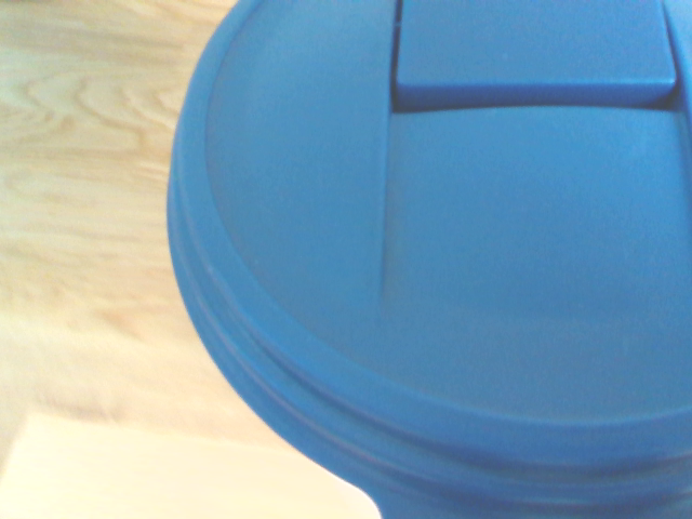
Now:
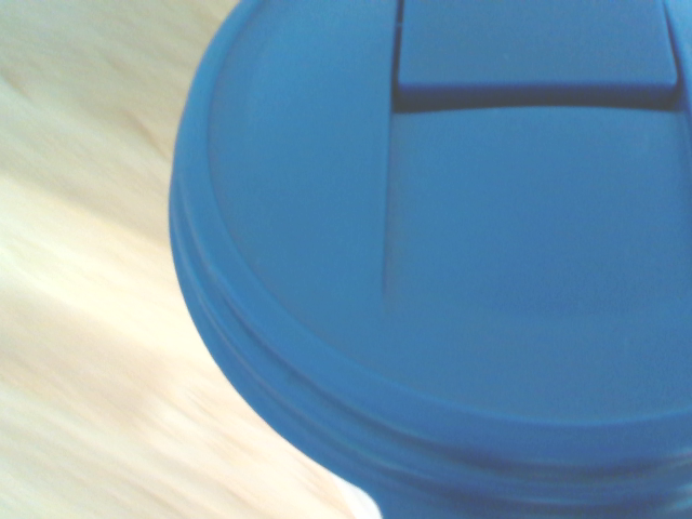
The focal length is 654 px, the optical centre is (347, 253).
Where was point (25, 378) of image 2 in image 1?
out of view
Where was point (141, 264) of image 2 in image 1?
[308, 503]
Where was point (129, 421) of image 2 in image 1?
out of view
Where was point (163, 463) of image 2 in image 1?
out of view
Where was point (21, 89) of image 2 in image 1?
[117, 329]
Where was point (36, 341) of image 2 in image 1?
out of view
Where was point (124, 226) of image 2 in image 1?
[276, 461]
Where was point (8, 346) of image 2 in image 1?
out of view
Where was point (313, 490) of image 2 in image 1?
out of view
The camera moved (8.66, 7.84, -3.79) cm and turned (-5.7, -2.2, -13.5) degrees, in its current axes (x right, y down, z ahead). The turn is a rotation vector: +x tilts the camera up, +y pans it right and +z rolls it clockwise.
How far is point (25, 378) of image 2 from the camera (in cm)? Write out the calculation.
Match in image 1: out of view, so can't triangulate
Depth ≈ 35.1 cm
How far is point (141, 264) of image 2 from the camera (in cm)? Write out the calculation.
Match in image 1: (308, 503)
Lens distortion: small
Without the rotation = (308, 503) rotated by (5.7, 2.2, 13.5) degrees = (286, 418)
Shift in y = 418 - 264 = 154 px
Pixels from centre = 418 - 253 = 165 px
Depth = (focal length · move down - pixels from centre · move ahead) / shift = (654 · 7.84 - 165 · (-3.79)) / 154 = (5127.36 - (-625.35)) / 154 = 5752.71 / 154 = 37.4 cm
